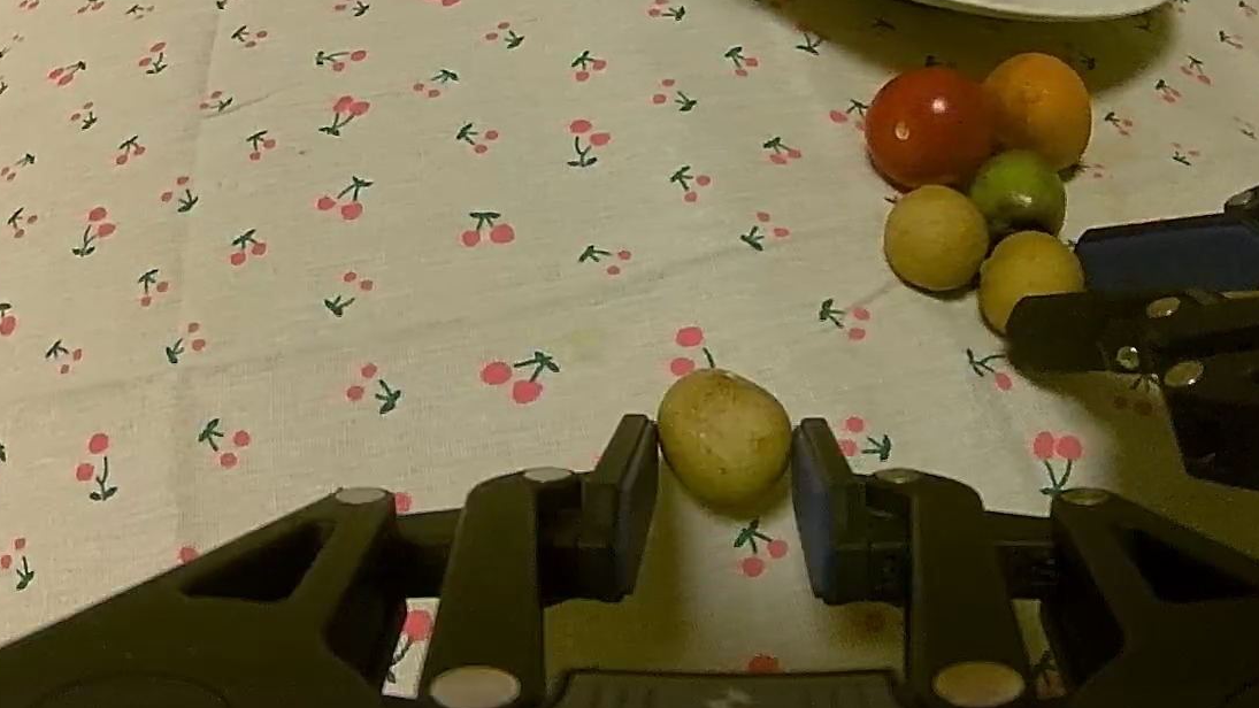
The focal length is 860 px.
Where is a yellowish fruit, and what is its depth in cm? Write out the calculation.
Pixel: (724, 439)
Endpoints: (707, 508), (738, 375)
Size in the image = sqrt((738 - 707)^2 + (508 - 375)^2) = 137 px
True size ≈ 2.5 cm
Distance = focal length * true size / size in the image = 860 * 2.5 / 137 = 15.7 cm
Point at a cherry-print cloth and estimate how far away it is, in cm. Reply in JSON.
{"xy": [276, 152], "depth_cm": 22.8}
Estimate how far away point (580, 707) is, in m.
0.058
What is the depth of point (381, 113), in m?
0.243
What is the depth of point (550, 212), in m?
0.223
